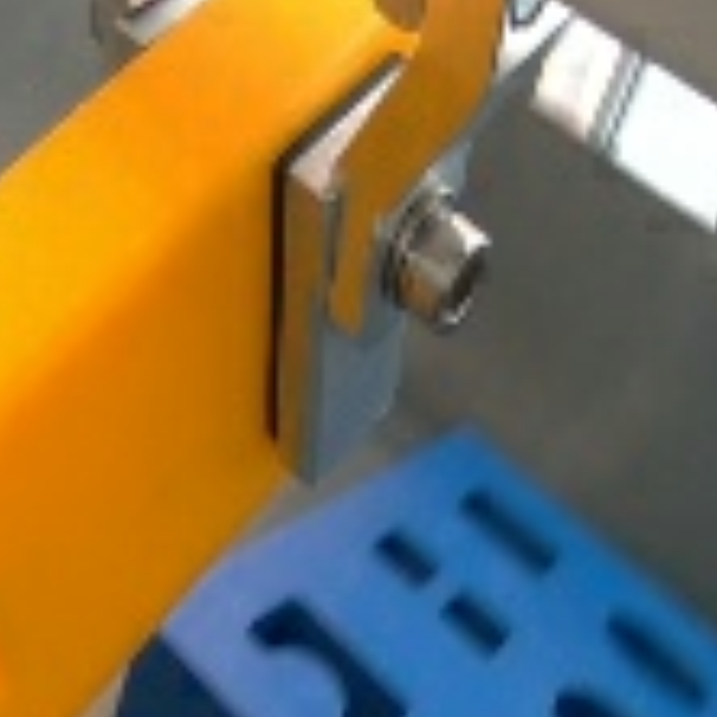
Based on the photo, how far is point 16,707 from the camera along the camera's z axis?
0.12 metres

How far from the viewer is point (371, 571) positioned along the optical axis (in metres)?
0.38

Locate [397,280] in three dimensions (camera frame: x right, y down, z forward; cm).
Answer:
(0.4, -0.6, 12.2)

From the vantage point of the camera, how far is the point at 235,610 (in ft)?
1.07

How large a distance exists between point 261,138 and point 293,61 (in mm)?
11

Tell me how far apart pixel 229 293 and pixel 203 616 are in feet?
0.68

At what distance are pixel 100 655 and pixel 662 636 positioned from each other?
34.7cm

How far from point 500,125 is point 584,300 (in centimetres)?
8.9

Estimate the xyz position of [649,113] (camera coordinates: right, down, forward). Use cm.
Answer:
(15.9, -10.0, 60.6)

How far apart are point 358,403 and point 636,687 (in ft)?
0.94

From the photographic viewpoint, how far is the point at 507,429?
576 millimetres

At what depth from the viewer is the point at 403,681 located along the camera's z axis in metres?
0.34

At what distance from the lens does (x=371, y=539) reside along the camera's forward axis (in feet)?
1.28

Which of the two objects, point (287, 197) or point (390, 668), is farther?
point (390, 668)

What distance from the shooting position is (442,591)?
0.39 metres

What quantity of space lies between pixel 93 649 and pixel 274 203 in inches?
1.91

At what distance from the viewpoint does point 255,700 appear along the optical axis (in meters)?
0.30

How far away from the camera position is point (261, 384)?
136 mm

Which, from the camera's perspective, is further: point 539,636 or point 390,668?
point 539,636

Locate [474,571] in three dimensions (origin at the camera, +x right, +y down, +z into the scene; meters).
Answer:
(0.046, 0.064, 0.405)

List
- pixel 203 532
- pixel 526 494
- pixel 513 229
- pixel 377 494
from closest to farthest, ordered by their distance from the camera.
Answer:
1. pixel 203 532
2. pixel 377 494
3. pixel 526 494
4. pixel 513 229

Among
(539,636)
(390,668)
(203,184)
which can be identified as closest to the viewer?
(203,184)

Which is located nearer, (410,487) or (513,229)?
(410,487)
